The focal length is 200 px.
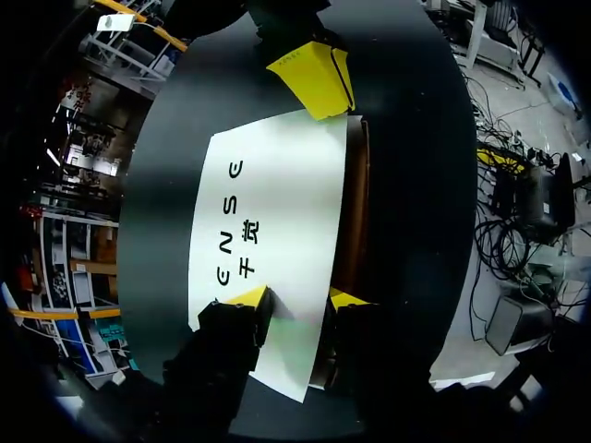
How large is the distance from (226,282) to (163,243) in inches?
7.77

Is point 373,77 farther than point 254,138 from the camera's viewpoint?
Yes

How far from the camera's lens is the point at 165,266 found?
0.240 m

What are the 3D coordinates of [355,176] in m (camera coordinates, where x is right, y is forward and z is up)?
(0.034, 0.111, 0.024)

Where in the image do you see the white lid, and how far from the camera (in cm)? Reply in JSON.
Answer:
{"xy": [268, 203], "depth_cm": 11.2}

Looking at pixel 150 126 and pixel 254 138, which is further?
pixel 150 126

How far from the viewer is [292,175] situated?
0.348ft

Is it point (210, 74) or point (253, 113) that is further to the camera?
point (210, 74)

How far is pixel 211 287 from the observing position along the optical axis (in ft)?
0.431

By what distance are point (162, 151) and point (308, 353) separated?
1.246ft

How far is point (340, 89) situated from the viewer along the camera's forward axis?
0.072 m

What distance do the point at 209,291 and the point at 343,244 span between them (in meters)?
0.107

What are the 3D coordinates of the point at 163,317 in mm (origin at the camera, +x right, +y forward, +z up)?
(-225, 240, -171)

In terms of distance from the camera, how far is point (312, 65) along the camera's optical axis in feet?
0.207

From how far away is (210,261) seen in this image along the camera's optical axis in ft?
0.442

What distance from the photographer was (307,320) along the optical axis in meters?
0.092

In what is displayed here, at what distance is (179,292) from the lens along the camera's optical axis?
22.1 cm

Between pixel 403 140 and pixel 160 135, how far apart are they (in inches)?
16.63
